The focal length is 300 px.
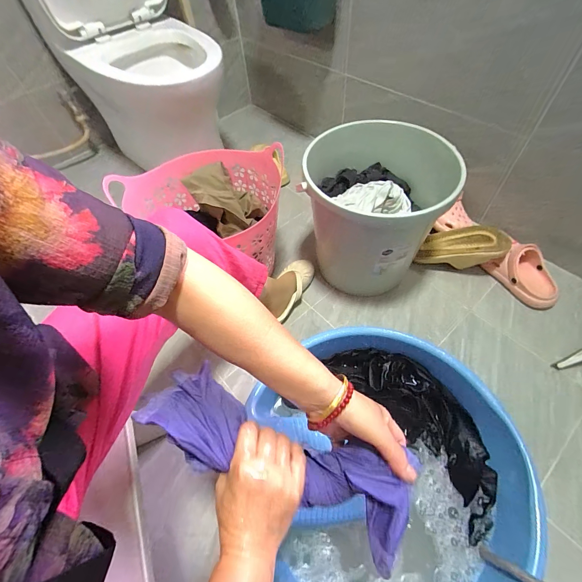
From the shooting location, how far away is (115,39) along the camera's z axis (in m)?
1.062

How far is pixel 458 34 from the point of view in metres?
0.782

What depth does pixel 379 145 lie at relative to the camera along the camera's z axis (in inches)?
31.89

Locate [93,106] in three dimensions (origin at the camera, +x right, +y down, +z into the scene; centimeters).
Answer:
(-80.8, -75.6, 125.0)

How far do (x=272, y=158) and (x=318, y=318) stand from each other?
440 mm

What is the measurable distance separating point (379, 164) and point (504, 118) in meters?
0.368

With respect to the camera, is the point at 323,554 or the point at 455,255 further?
the point at 455,255

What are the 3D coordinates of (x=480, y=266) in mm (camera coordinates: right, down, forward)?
(565, -74, 909)

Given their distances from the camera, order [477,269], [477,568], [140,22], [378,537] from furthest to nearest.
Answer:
[140,22], [477,269], [477,568], [378,537]

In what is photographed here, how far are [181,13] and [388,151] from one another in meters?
1.079

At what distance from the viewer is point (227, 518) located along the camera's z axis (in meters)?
0.291

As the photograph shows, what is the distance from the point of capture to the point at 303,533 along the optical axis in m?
0.527

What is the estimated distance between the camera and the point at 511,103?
2.695 ft

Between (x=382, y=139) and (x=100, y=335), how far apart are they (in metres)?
0.774

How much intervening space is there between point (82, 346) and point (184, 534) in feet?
1.551

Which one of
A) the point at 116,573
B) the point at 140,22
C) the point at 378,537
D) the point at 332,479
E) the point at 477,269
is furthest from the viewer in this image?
the point at 140,22

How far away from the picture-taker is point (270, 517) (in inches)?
11.39

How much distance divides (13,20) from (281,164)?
44.93 inches

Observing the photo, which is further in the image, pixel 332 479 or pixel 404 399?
pixel 404 399

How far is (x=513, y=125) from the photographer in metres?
0.844

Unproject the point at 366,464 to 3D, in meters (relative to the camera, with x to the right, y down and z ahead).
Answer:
(0.079, 0.183, 0.321)

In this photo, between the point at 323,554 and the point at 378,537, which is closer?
the point at 378,537

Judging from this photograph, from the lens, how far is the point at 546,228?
933mm
